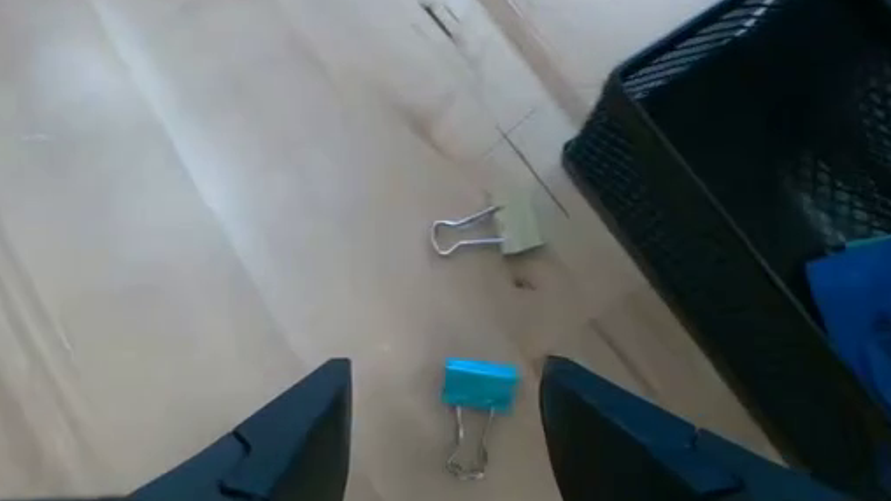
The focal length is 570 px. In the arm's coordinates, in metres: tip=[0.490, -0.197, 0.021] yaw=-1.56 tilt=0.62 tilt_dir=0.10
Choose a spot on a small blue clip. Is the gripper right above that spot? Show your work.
Small blue clip: pixel (481, 382)
Spot straight below the gripper: (453, 389)
Gap right in the picture ≈ 0.007 m
Gap up in the picture ≈ 0.002 m
Picture right, in the arm's axes = (cos(yaw), sin(yaw)) = (cos(-1.56), sin(-1.56)) = (0.011, -1.000)
Picture up, in the arm's axes = (-sin(yaw), cos(yaw)) = (1.000, 0.011)
Move = gap right × picture right + gap up × picture up = 0.007 × (0.011, -1.000) + 0.002 × (1.000, 0.011) = (0.002, -0.007) m
New position = tip + move = (0.490, -0.197) + (0.002, -0.007) = (0.492, -0.204) m
Distance to move = √(0.002² + (-0.007)²) = 0.007 m
Lined up (within 0.02 m)? 0.007 < 0.02, so yes
